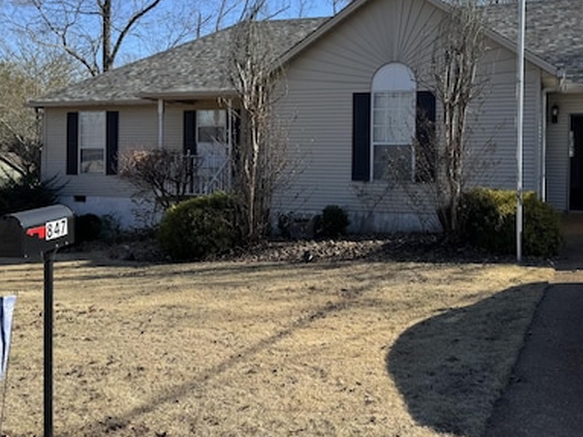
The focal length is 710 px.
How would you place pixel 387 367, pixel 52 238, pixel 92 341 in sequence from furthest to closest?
pixel 92 341 > pixel 387 367 > pixel 52 238

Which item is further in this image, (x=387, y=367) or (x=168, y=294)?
(x=168, y=294)

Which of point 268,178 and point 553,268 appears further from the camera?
point 268,178

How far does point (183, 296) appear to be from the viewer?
9250 millimetres

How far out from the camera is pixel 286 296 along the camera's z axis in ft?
29.0

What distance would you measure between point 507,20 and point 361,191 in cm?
657

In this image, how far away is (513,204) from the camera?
11.1 metres

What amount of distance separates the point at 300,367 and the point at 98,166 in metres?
14.6

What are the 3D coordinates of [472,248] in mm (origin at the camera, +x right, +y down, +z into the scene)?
(2947, 490, 11480)

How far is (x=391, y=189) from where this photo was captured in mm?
14009

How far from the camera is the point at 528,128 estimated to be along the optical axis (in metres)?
13.3

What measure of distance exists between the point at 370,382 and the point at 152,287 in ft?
17.9

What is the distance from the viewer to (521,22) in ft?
34.3

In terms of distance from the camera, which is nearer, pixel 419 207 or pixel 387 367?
pixel 387 367

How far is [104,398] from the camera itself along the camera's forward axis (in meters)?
5.21

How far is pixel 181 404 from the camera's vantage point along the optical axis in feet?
16.5

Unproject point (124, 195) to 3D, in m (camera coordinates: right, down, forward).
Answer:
(-4.31, -0.61, 18.51)

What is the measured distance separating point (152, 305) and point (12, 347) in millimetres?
2117

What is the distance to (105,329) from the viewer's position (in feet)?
24.1

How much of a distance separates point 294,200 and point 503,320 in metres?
8.24

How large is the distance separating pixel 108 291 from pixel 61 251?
715 cm

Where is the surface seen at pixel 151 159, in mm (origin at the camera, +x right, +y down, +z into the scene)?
(-3051, -1310, 15580)

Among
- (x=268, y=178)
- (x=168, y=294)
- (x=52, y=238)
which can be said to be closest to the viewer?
(x=52, y=238)
